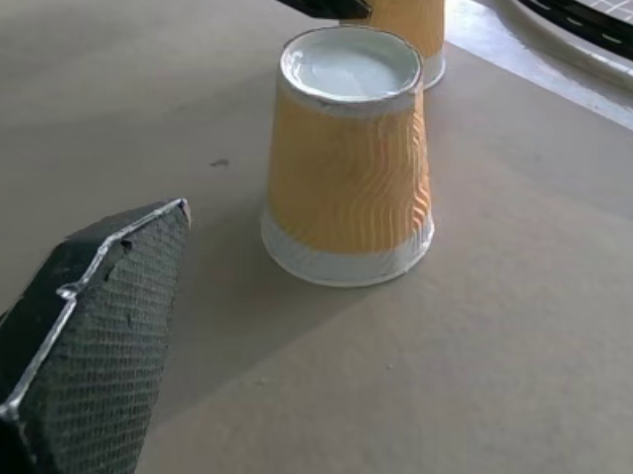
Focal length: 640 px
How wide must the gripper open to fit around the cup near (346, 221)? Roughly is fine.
59 millimetres
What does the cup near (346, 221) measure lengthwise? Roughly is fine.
104 millimetres
